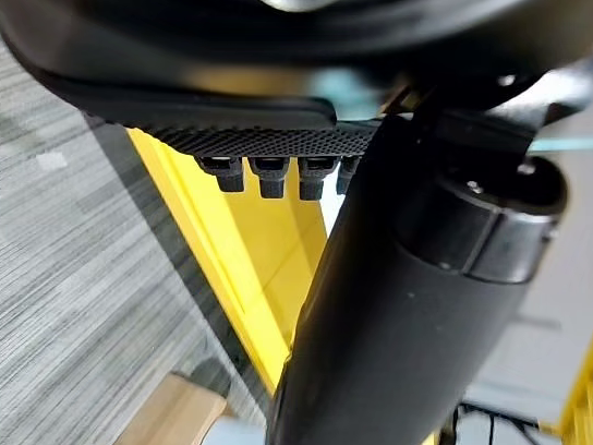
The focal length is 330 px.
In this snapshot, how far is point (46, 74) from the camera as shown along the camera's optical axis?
58 millimetres

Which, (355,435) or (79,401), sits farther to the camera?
(79,401)

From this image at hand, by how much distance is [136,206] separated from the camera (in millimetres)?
793

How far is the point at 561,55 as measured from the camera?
0.175 feet

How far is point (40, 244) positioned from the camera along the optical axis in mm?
627

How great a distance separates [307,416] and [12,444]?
2.781 feet

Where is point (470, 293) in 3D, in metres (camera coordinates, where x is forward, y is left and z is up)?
(0.065, -0.034, -0.014)

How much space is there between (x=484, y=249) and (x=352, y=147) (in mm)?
44

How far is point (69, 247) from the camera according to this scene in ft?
2.206

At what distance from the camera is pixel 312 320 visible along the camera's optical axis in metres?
0.087

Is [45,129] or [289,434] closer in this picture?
[289,434]

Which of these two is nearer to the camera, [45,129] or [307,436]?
[307,436]

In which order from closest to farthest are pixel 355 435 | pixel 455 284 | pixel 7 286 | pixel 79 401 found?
pixel 455 284 < pixel 355 435 < pixel 7 286 < pixel 79 401

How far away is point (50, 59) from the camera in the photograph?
54 mm

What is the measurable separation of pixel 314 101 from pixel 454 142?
0.028 meters

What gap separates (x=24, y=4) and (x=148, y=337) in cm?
95.9

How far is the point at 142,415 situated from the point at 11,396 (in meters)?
0.260

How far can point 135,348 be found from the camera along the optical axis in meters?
0.843

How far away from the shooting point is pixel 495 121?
61mm

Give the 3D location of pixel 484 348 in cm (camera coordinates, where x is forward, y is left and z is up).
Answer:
(7.0, -4.0, -2.7)

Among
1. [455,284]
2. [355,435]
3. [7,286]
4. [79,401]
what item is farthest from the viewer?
[79,401]

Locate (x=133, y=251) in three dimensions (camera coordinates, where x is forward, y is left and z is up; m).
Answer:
(0.799, 0.393, -0.070)

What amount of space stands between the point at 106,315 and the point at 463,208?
87.0cm
